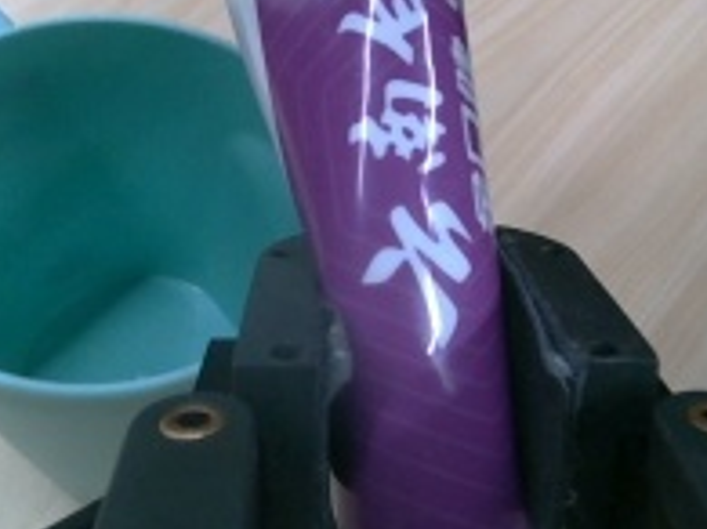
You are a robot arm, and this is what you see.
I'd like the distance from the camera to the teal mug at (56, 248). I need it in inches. about 8.3 inches
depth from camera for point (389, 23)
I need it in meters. about 0.084 meters
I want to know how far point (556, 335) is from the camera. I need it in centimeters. about 8.0 centimeters
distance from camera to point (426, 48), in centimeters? about 8.5 centimeters
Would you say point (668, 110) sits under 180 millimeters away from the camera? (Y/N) N
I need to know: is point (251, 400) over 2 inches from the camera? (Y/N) Y
